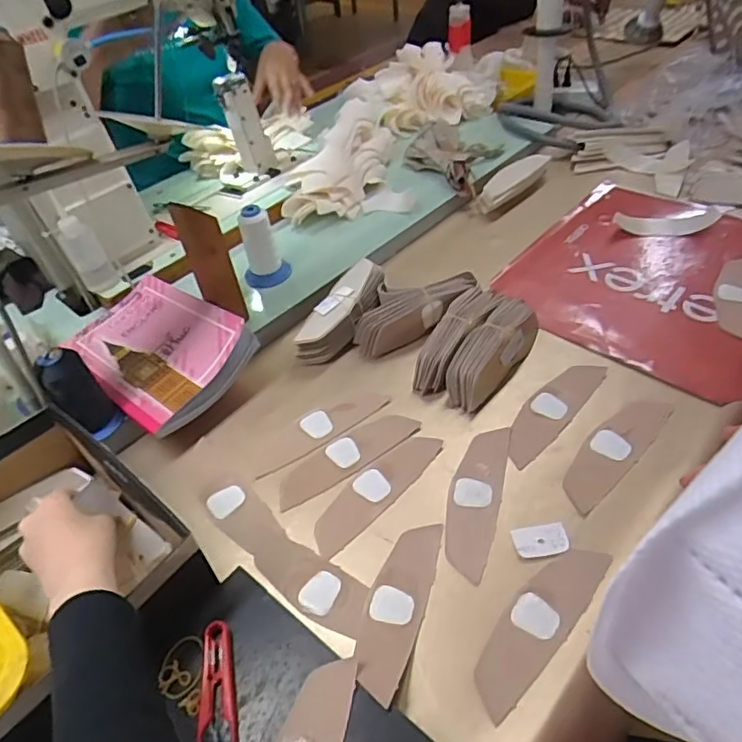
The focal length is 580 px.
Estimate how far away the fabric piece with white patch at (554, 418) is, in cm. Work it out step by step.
Opposite edges: (604, 367), (517, 468)
Real span ≈ 15.5 cm
Apparent span = √((604 − 517)² + (468 − 367)²) = 133 px
Distance from the camera = focal length × real span ÷ apparent span = 580 × 15.5 ÷ 133 = 67.6 cm
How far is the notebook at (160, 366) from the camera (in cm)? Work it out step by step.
Opposite edges: (129, 417), (238, 315)
Real span ≈ 19.1 cm
Apparent span = √((238 − 129)² + (417 − 315)²) = 149 px
Distance from the camera = focal length × real span ÷ apparent span = 580 × 19.1 ÷ 149 = 74.3 cm
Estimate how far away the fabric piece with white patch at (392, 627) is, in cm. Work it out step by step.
Opposite edges: (435, 524), (383, 706)
Real span ≈ 17.2 cm
Apparent span = √((435 − 383)² + (706 − 524)²) = 189 px
Distance from the camera = focal length × real span ÷ apparent span = 580 × 17.2 ÷ 189 = 52.8 cm
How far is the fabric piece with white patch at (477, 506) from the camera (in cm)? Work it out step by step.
Opposite edges: (499, 429), (472, 584)
Real span ≈ 16.4 cm
Apparent span = √((499 − 472)² + (584 − 429)²) = 157 px
Distance from the camera = focal length × real span ÷ apparent span = 580 × 16.4 ÷ 157 = 60.6 cm
